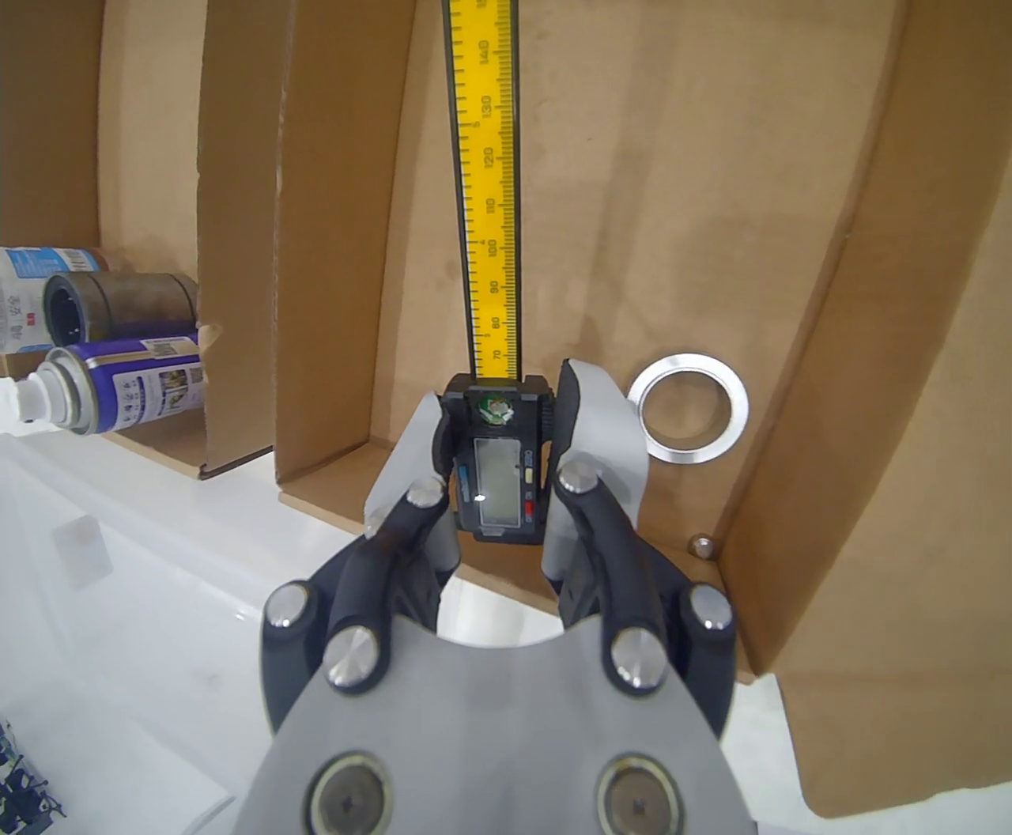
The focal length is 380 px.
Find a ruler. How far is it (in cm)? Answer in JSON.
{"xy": [483, 65], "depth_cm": 8.3}
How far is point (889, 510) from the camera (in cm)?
10.2
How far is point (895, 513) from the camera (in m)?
0.10
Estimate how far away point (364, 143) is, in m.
0.16
